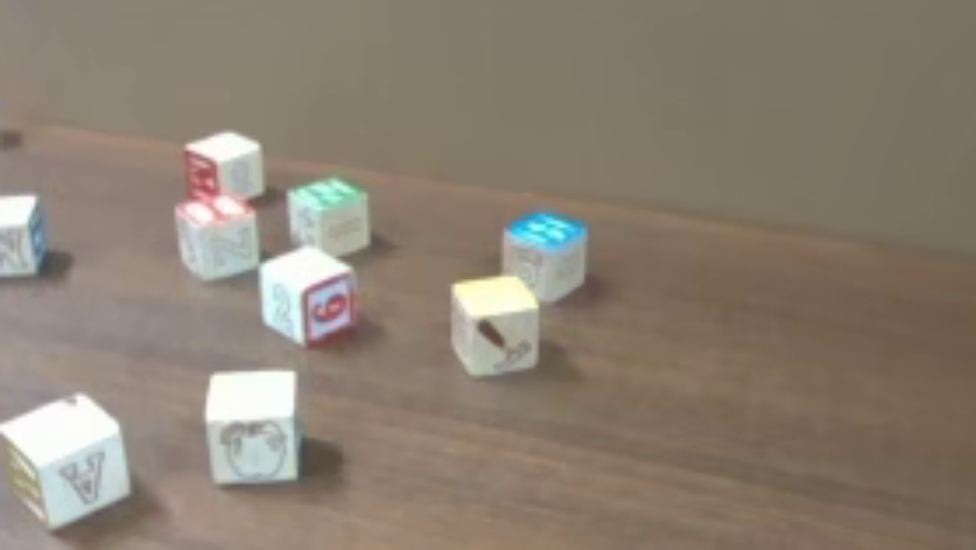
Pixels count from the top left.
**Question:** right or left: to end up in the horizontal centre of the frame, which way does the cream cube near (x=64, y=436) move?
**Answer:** Right.

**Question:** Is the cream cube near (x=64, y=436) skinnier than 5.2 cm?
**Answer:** Yes.

